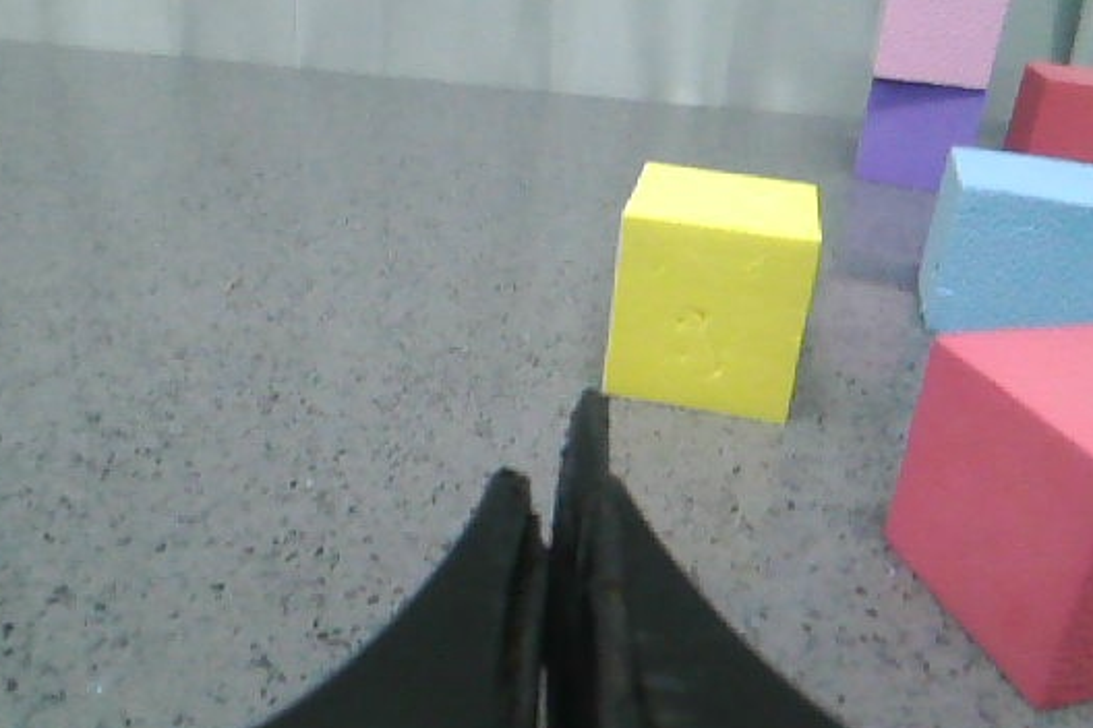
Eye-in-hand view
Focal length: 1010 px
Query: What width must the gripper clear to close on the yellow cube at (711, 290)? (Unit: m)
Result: The yellow cube at (711, 290): about 0.060 m.
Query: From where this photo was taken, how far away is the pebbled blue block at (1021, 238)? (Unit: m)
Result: Roughly 0.378 m from the viewpoint.
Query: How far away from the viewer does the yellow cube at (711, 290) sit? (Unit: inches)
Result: About 12.2 in.
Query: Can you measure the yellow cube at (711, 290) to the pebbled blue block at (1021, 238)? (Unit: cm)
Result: My estimate is 14.3 cm.
